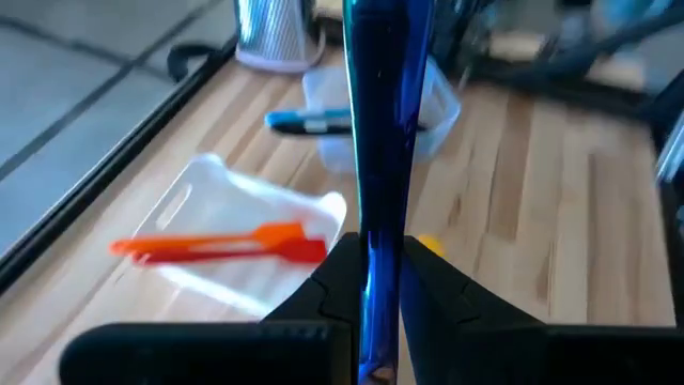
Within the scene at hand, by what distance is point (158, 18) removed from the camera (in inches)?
91.19

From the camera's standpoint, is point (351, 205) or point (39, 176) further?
point (39, 176)

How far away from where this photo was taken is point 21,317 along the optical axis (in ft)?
1.269

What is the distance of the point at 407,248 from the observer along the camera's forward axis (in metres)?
0.094

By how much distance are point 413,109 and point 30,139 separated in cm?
230.4

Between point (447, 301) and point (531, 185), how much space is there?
49.8 centimetres

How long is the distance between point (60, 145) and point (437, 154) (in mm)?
1957

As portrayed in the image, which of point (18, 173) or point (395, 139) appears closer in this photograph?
point (395, 139)

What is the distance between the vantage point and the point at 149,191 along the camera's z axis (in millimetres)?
479

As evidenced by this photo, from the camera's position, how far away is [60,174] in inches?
63.24

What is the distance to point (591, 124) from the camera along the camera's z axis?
0.563 meters

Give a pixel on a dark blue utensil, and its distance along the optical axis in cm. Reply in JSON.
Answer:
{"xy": [384, 128], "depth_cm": 7.8}

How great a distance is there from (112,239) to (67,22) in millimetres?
2668

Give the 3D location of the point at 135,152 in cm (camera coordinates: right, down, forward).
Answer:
(-31.2, -6.5, 51.1)

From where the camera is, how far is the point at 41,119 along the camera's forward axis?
179.8cm

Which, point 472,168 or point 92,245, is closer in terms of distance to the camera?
point 92,245

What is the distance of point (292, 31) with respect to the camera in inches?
22.64

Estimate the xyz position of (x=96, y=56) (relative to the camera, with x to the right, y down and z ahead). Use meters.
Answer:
(-1.508, -0.850, 2.081)
